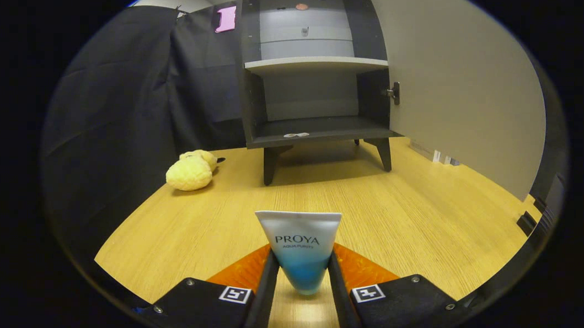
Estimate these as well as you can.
Of the wooden table @ column 417, row 222 and the yellow plush toy @ column 191, row 171, which is a longer way from the camera?
Answer:
The yellow plush toy.
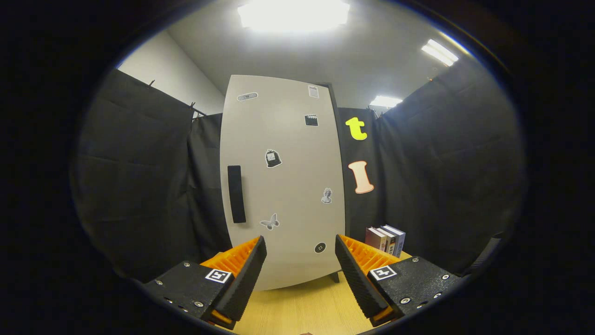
Of pixel column 327, row 108 and the tall pale grey cabinet @ column 283, row 182, which is a longer way from the camera?
Answer:
Pixel column 327, row 108.
